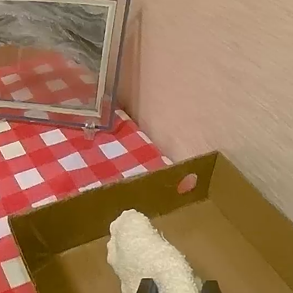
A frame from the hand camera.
Query: 700 millimetres — is the box seen at (105, 204) closer than that to the camera?
(A) Yes (B) No
Result: (A) Yes
Query: point (201, 204) further than 1000 millimetres from cam
(A) Yes (B) No
Result: (B) No
Query: Depth of point (222, 171) from the viewer?
(A) 699 millimetres (B) 394 millimetres
Result: (B) 394 millimetres
Query: farther from camera: point (176, 90) or point (235, 48)?
(A) point (235, 48) (B) point (176, 90)
Result: (B) point (176, 90)
Query: Compare point (46, 96) with point (65, 235): which one is closer to the camera?
(A) point (46, 96) (B) point (65, 235)
Result: (B) point (65, 235)
